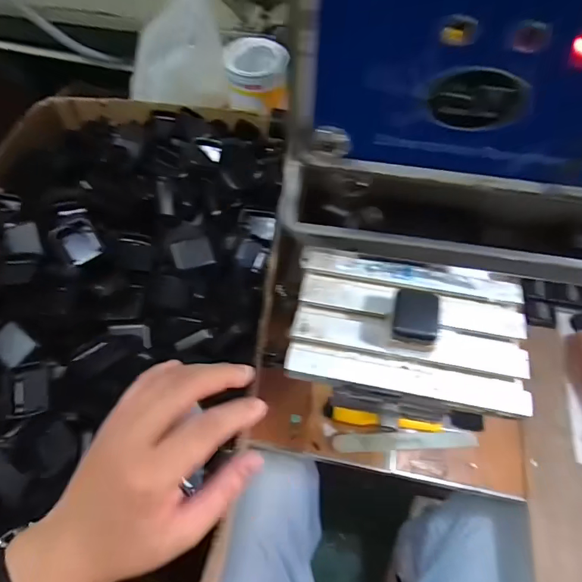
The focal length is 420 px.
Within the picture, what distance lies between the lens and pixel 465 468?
0.512 meters

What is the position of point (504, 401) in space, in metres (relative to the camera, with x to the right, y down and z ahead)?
(0.167, 0.087, 0.328)

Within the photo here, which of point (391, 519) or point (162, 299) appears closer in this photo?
point (162, 299)

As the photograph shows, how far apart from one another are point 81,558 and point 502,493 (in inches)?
17.91

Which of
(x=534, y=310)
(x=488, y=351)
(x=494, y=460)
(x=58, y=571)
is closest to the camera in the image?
(x=58, y=571)

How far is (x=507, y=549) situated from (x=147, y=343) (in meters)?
0.514

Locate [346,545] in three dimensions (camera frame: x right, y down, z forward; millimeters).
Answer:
(136, 627, 1034)

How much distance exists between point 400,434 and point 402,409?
0.153 meters

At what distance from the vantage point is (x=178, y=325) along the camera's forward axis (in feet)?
1.469

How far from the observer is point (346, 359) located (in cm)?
35.2

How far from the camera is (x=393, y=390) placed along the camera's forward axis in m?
0.336

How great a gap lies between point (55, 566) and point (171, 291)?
0.265 m

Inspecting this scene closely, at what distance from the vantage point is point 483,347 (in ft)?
1.187

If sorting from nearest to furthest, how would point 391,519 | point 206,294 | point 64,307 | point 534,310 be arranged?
point 64,307 < point 206,294 < point 534,310 < point 391,519

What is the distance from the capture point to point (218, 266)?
47.4 centimetres

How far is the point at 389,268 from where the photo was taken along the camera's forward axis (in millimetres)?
389

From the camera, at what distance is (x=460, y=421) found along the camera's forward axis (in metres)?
0.536

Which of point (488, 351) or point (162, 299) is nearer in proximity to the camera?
point (488, 351)

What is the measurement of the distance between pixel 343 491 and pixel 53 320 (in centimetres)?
99.2

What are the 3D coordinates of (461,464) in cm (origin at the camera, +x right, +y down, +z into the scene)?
(20.8, 21.2, 51.3)

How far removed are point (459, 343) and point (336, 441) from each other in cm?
23.6

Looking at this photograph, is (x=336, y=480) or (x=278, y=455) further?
(x=336, y=480)

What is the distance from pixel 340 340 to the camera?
35.3 centimetres
